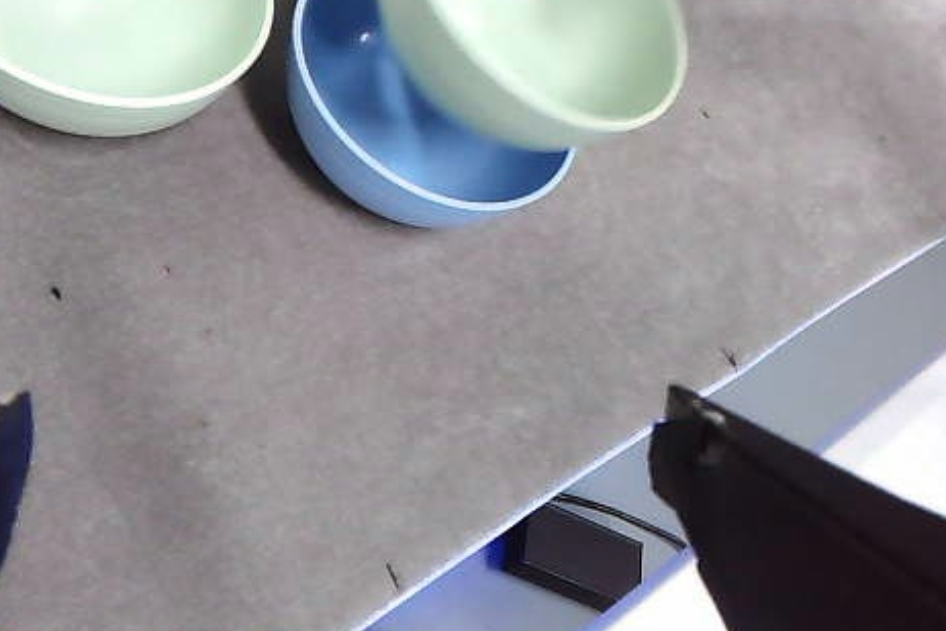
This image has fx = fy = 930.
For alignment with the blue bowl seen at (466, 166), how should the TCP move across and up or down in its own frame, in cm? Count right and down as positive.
5.6, 5.1
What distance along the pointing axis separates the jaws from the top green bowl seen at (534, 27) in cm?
32.0
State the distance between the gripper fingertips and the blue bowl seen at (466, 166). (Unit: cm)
31.3
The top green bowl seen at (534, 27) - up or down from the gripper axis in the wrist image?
up
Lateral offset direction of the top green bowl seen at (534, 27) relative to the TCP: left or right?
right
